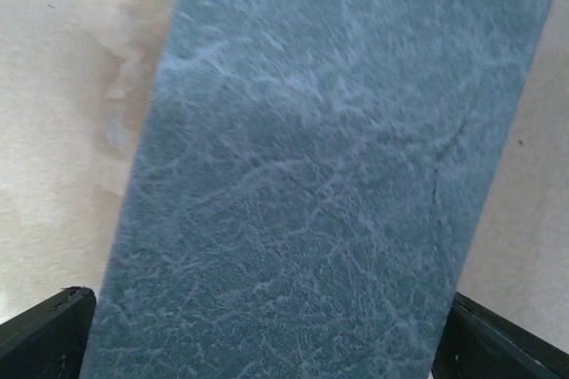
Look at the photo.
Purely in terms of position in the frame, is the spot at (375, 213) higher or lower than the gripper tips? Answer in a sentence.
In the frame, the spot at (375, 213) appears higher than the gripper tips.
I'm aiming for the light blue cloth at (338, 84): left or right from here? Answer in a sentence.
In this image, the light blue cloth at (338, 84) sits on the gripper's right.
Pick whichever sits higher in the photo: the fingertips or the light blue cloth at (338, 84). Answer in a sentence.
The light blue cloth at (338, 84) is higher in the photo.
